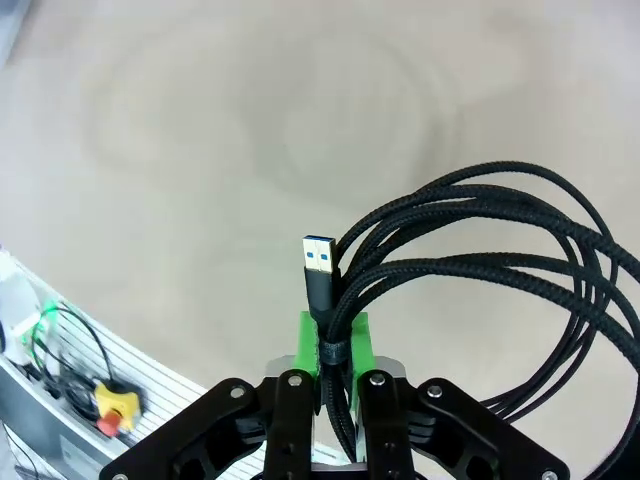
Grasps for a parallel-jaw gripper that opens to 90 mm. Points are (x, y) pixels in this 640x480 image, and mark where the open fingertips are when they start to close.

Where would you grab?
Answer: [[503, 191], [511, 142]]

